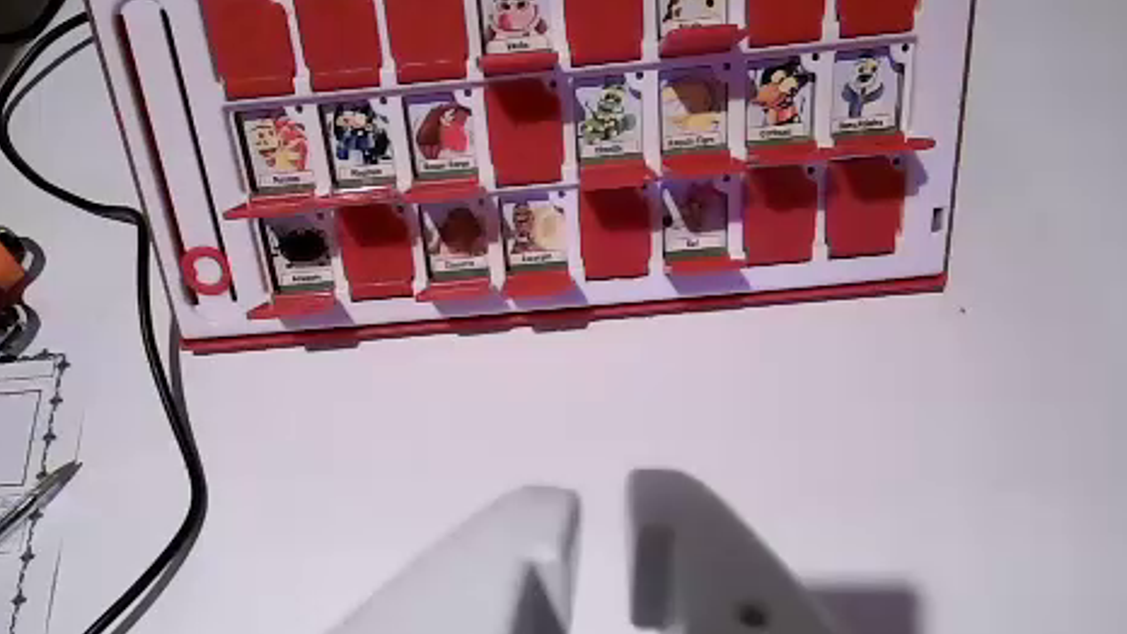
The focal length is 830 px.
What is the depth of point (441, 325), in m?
0.34
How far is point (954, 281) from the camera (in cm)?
33.7
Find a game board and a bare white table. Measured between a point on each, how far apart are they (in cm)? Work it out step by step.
Game board: at (552, 102), depth ≈ 30.6 cm
Bare white table: at (1108, 492), depth ≈ 29.9 cm
Gap in the image plane ≈ 24.3 cm
Depth gap = 30.6 − 29.9 = 0.7 cm
Total distance = √(gap in the image plane² + depth gap²) = √(24.3² + 0.7²) = 24.3 cm
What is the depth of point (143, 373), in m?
0.35
